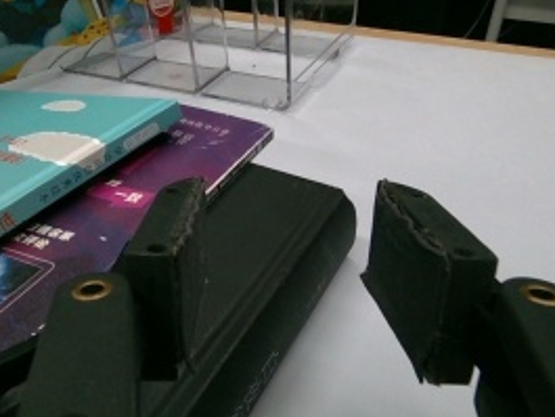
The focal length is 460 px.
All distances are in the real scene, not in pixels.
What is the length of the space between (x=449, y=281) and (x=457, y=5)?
1821 mm

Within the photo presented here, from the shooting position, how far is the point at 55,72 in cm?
41.3

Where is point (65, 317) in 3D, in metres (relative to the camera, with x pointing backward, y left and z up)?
(-0.064, 0.031, -0.016)

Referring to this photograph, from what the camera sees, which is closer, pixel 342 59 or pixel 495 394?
pixel 495 394

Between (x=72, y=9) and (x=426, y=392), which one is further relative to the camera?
(x=72, y=9)

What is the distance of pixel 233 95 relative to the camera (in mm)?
353

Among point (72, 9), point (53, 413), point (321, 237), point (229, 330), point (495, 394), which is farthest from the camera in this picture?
point (72, 9)

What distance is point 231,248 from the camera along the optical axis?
0.18 m

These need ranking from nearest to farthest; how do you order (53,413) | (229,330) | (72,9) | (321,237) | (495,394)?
(53,413), (495,394), (229,330), (321,237), (72,9)

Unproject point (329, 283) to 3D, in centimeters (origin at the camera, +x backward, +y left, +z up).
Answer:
(-20.0, -2.2, -3.3)

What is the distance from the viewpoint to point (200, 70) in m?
0.38

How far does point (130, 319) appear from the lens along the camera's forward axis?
6.6 cm

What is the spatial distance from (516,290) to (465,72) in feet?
1.15

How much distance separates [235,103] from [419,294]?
286 mm

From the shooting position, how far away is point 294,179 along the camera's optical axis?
208 millimetres

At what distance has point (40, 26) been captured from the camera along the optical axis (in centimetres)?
36.9

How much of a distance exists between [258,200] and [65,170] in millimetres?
80

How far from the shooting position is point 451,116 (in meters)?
0.32

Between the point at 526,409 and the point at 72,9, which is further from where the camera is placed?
the point at 72,9

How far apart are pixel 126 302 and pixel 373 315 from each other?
0.15m

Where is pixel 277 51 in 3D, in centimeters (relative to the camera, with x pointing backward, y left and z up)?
(-42.2, 0.1, 14.6)

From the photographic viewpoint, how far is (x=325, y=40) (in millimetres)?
364

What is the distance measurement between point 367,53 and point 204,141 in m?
0.25
